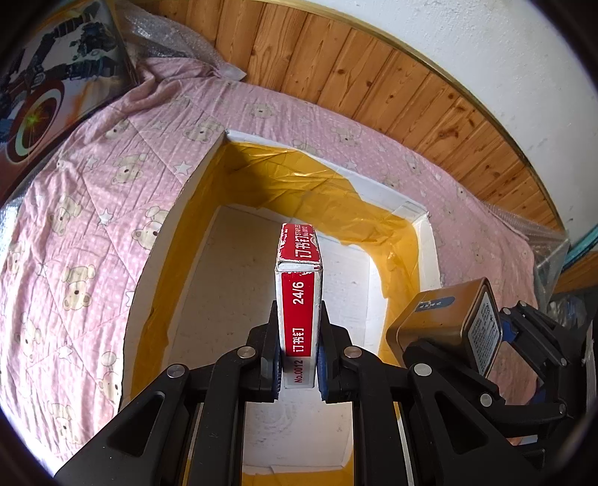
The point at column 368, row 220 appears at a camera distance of 255 mm.
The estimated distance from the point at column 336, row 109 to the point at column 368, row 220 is 360 mm.
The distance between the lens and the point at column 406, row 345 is 99 mm.
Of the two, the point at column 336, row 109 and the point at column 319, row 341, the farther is the point at column 336, row 109.
